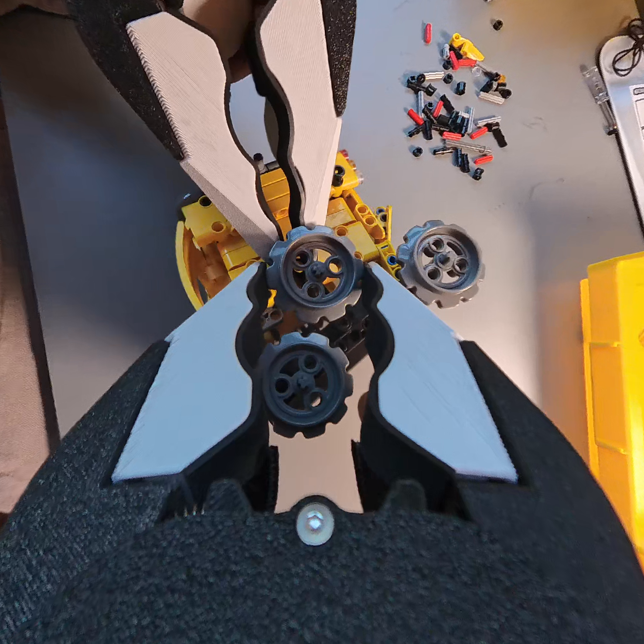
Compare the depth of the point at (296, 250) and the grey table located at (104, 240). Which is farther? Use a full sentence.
Of the point at (296, 250) and the grey table located at (104, 240), the more remote from the camera is the grey table located at (104, 240).
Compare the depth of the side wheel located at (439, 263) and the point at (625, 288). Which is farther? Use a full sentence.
Of the side wheel located at (439, 263) and the point at (625, 288), the more remote from the camera is the point at (625, 288).
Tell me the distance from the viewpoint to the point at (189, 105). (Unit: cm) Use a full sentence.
In camera coordinates, the point at (189, 105) has a depth of 11.4 cm.
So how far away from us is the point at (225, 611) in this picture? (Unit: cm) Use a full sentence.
The point at (225, 611) lies at roughly 4.6 cm from the camera.
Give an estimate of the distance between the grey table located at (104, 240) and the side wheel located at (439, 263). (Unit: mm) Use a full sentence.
The distance from the grey table located at (104, 240) to the side wheel located at (439, 263) is 231 mm.
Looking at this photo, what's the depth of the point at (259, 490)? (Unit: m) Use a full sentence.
Measured from the camera, the point at (259, 490) is 0.253 m away.
